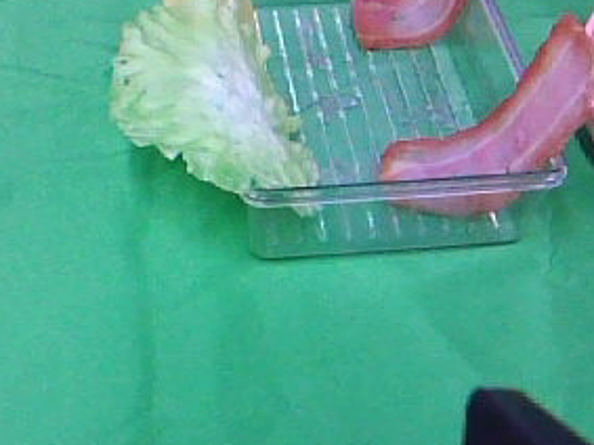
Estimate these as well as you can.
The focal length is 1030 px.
**How far away does the surface at <185, 311> sit from the point where this was shot? A rough figure will do.**
approximately 0.43 m

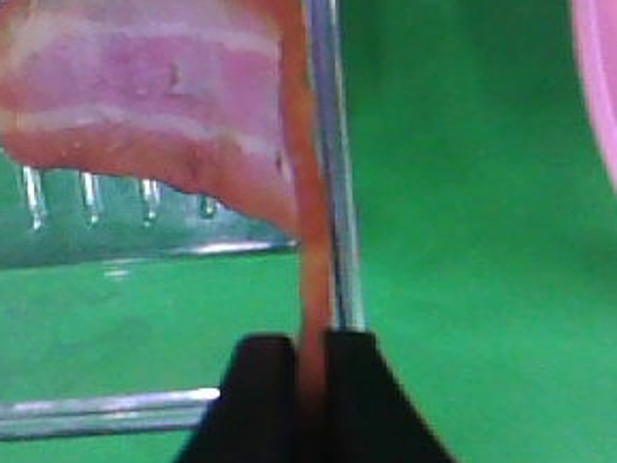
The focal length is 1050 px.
**How far away does the surface at <150, 112> sit from the point where this was shot? A rough figure will do.**
approximately 0.19 m

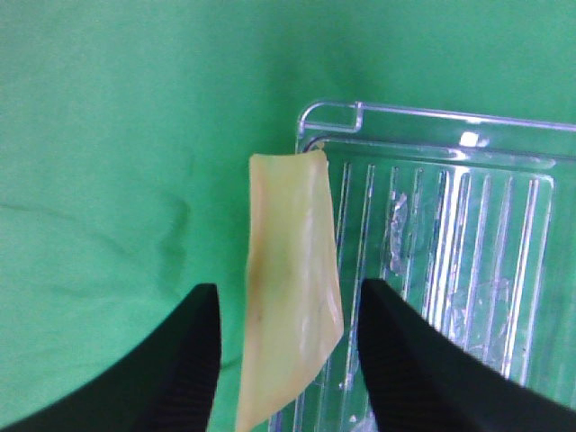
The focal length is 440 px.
**How far away does the surface at <453, 370> sit from the point where this was shot? A rough figure will do.**
approximately 0.08 m

